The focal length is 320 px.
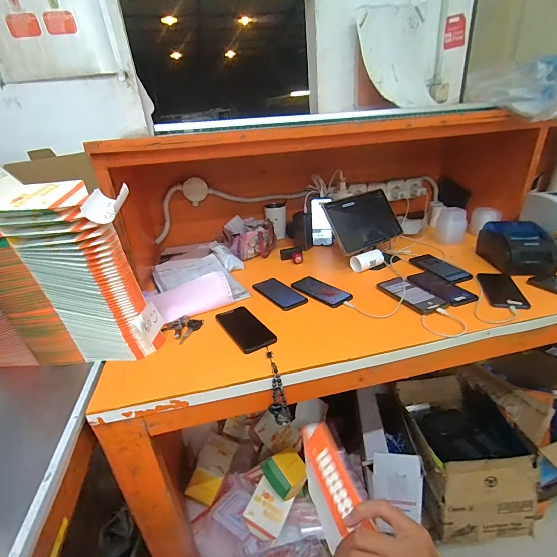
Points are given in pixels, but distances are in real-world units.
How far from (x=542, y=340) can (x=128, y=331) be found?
86.1cm

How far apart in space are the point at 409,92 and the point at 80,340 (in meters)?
1.29

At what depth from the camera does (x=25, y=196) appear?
50.1 centimetres

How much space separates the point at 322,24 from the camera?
106.1 cm

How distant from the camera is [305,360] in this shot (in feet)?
2.03

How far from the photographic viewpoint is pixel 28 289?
553 mm

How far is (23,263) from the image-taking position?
1.745 ft

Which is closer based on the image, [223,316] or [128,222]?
[223,316]

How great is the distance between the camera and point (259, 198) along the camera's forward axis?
47.67 inches

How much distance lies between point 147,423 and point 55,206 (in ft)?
1.25

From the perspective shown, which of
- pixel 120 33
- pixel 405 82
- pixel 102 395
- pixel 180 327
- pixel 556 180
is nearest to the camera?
pixel 102 395

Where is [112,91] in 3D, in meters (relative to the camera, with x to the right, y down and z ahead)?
(-0.512, -0.578, 0.987)

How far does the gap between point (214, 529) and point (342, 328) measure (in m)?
0.74

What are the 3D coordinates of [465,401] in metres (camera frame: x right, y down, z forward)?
(0.651, 0.430, 1.112)

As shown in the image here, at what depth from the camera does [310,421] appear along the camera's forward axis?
123.6cm

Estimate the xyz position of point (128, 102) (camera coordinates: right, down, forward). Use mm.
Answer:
(-474, -557, 1012)

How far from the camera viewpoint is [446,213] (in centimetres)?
105.6

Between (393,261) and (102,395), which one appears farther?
(393,261)

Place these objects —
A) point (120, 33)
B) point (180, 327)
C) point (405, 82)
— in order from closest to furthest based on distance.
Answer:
point (180, 327), point (120, 33), point (405, 82)

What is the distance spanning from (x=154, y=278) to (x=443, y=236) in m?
0.95

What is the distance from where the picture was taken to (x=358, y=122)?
2.567ft

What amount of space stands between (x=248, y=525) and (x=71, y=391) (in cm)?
61.2

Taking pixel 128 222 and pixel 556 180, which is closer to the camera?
pixel 128 222
